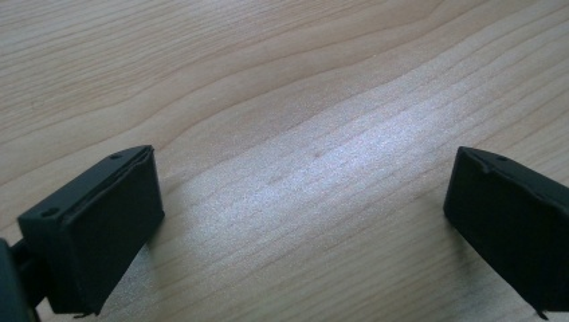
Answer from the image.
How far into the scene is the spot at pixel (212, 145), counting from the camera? About 10.7 cm.
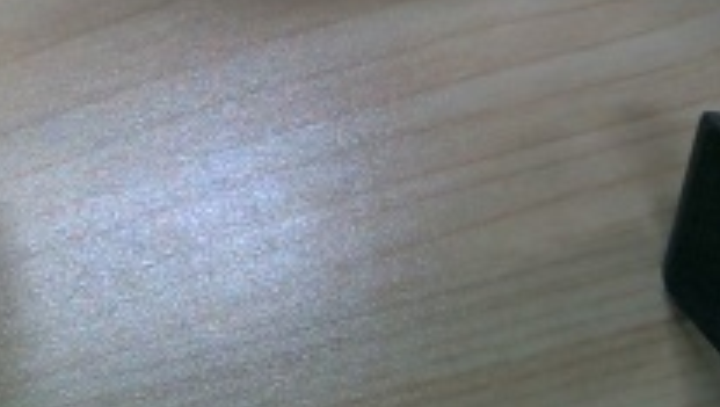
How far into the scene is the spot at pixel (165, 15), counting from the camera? About 11.1 cm.
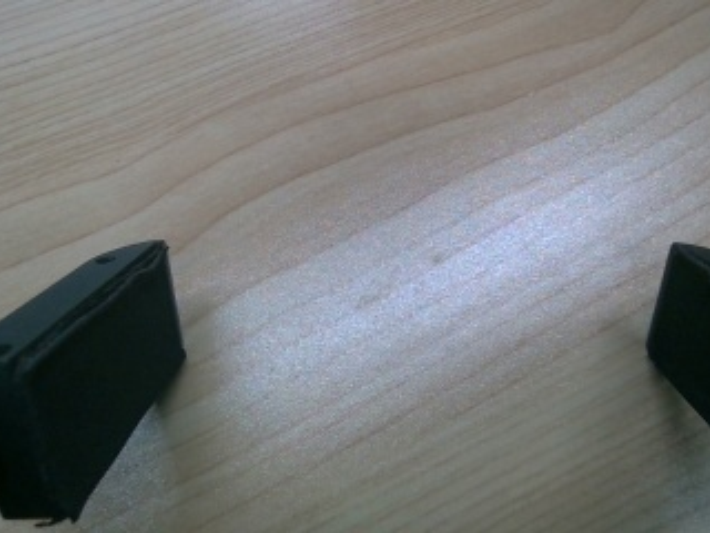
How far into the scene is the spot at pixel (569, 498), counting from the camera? About 8.6 cm.
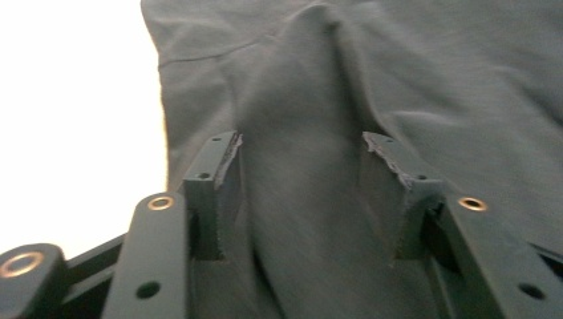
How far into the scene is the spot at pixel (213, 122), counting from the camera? About 20.1 cm.
